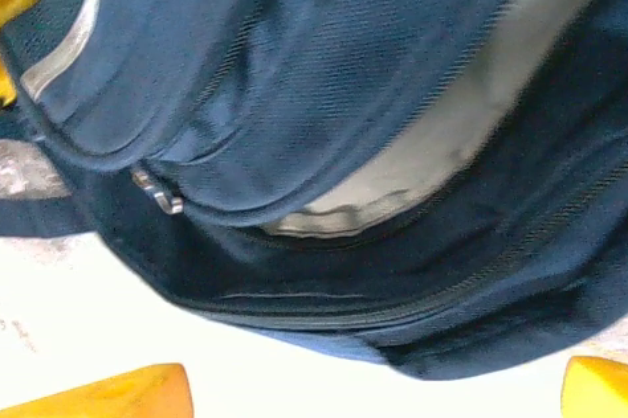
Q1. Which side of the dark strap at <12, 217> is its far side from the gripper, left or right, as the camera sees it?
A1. left

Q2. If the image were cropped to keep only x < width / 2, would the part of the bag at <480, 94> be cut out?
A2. yes

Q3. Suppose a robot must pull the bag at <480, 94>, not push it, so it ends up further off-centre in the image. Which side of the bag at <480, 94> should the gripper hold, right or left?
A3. right

